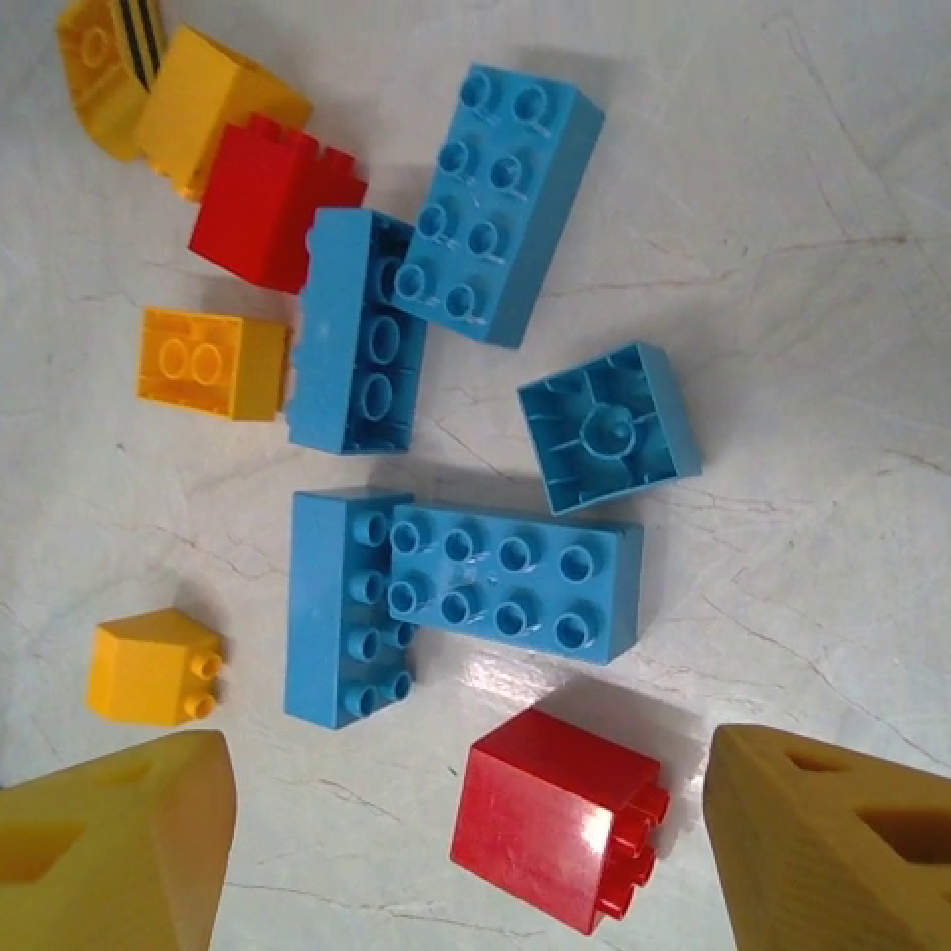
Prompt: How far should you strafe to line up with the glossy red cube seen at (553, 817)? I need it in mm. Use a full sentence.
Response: Compared with the fingertips, the glossy red cube seen at (553, 817) sits off to the side by 21mm right.

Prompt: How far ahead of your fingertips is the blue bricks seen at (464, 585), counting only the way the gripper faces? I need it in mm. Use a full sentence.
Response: Depth-wise, along the approach, the blue bricks seen at (464, 585) lies in front of the fingers by 100mm.

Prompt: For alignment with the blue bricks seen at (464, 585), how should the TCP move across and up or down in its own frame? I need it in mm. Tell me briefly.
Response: It's 1mm right and 41mm down.

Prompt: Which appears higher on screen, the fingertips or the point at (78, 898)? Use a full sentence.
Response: In the picture, the fingertips appear higher than the point at (78, 898).

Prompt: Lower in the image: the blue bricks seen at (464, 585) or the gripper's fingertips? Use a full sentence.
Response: The gripper's fingertips are lower in the image.

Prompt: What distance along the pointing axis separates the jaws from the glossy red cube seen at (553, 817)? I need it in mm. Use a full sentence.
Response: The approach-axis offset between the TCP and the glossy red cube seen at (553, 817) is 56mm.

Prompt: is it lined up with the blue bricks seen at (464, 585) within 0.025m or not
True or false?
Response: false

